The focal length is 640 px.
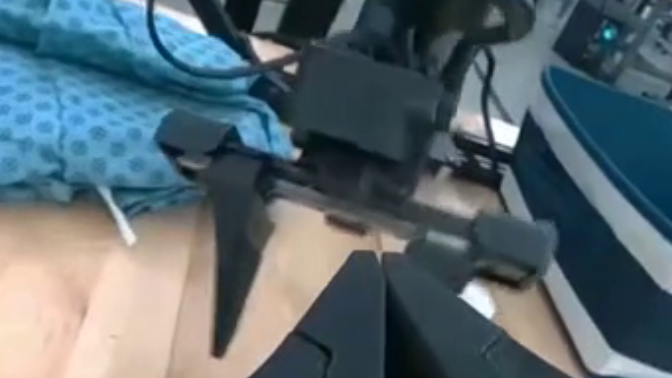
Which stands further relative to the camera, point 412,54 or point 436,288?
point 412,54

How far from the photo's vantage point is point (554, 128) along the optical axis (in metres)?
0.51

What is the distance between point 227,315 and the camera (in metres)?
0.27

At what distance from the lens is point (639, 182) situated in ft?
2.09

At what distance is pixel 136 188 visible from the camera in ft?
1.28

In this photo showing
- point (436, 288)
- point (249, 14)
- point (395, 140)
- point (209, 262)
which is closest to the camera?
point (436, 288)

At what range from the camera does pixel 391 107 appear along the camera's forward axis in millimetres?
224

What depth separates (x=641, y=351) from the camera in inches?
16.53

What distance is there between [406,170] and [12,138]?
0.23 meters

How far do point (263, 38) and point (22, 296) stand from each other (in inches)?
18.50

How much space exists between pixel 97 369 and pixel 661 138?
549mm

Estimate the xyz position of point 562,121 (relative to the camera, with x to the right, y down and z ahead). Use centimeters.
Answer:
(17.5, -5.3, 49.5)

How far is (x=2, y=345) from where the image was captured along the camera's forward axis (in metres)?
0.30

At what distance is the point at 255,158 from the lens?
284 mm

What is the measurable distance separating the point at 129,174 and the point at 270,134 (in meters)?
0.11

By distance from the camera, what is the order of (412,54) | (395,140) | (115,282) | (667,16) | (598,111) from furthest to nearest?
(667,16)
(598,111)
(115,282)
(412,54)
(395,140)

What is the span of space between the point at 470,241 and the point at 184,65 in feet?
0.83

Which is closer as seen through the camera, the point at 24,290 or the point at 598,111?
the point at 24,290

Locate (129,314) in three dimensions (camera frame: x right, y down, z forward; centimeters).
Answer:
(-11.0, 6.6, 33.9)

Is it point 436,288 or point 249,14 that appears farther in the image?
point 249,14

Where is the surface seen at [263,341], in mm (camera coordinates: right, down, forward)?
(-41, 85, 360)

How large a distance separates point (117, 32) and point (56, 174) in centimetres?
10.6

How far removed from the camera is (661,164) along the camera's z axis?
0.63 meters
